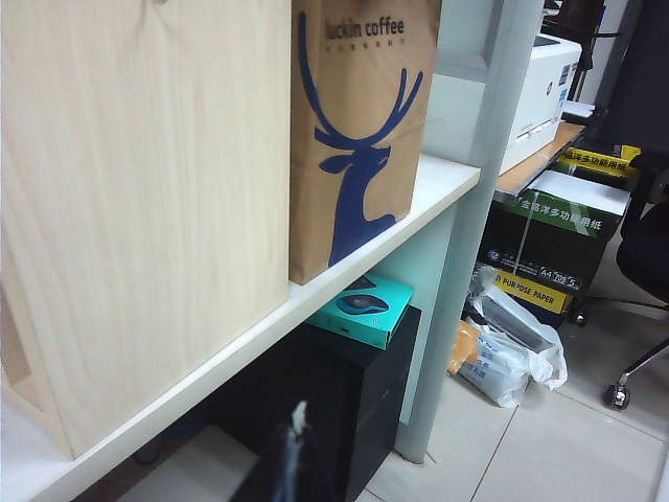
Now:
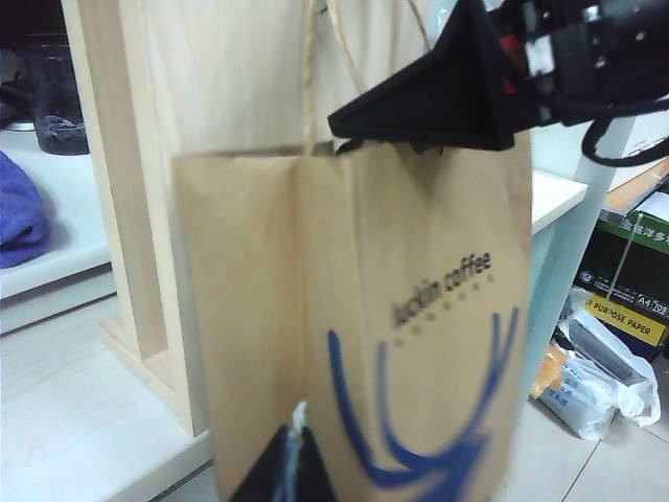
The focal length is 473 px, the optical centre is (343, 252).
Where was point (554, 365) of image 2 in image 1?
[469, 340]
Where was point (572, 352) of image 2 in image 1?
[486, 327]
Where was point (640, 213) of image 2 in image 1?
[536, 192]
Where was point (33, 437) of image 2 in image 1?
out of view
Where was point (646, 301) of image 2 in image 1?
[548, 273]
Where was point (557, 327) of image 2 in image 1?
[469, 305]
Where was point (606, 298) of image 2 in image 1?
[513, 273]
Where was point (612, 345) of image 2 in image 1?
[521, 316]
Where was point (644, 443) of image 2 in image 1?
[555, 404]
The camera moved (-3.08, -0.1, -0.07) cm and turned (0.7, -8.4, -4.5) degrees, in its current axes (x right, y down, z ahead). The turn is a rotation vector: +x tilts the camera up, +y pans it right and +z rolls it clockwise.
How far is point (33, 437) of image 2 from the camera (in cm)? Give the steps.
In image 1: out of view, so can't triangulate
Depth: about 27.5 cm
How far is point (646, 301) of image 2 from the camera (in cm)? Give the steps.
In image 1: (548, 273)
Lens distortion: small
Without the rotation = (548, 273) rotated by (-0.7, 8.4, 4.5) degrees = (634, 301)
Shift in x = 634 - 646 = -12 px
Pixels from centre = 634 - 343 = 291 px
Depth = (focal length * move right - pixels from centre * move ahead) / shift = (473 * (-3.08) - 291 * (-0.07)) / (-12) = (-1456.84 - (-20.37)) / (-12) = -1436.47 / (-12) = 119.7 cm
